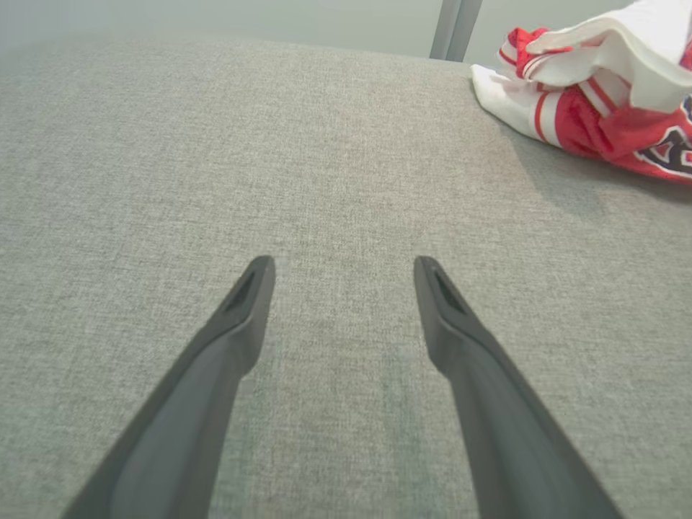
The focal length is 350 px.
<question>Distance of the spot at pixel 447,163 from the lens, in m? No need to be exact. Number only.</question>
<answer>0.21</answer>
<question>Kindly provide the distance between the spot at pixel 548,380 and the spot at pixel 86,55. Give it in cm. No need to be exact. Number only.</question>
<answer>40</answer>
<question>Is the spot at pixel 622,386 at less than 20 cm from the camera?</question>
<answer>yes</answer>
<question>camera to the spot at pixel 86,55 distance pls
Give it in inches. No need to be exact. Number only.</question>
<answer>11</answer>
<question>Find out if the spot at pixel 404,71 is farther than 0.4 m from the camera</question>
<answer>no</answer>
